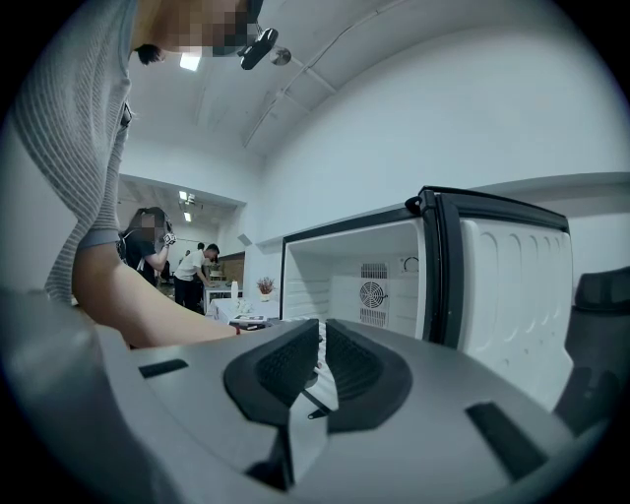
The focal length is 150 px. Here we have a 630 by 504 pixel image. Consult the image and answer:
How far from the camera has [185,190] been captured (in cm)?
157.3

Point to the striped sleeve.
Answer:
(80, 148)

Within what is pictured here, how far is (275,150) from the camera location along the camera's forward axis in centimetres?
203.8

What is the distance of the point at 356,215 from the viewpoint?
902 mm

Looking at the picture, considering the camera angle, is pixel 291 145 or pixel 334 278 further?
pixel 291 145

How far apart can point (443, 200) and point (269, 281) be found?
5.493 ft

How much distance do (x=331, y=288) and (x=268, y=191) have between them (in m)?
1.840

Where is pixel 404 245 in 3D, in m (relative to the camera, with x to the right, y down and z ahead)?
(0.198, -0.009, 0.319)

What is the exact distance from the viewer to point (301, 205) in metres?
1.339

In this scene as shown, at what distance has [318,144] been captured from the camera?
1261 mm

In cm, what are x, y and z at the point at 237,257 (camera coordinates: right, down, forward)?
(-170.0, 16.4, 288.6)

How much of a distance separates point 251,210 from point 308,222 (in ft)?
4.415

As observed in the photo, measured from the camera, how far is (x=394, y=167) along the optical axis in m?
0.734

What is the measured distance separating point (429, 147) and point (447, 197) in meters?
0.787

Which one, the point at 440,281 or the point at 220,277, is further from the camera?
the point at 220,277

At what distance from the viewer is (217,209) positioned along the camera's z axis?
378.8 centimetres

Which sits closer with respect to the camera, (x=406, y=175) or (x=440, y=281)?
(x=440, y=281)

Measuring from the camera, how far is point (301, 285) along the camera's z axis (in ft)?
1.578
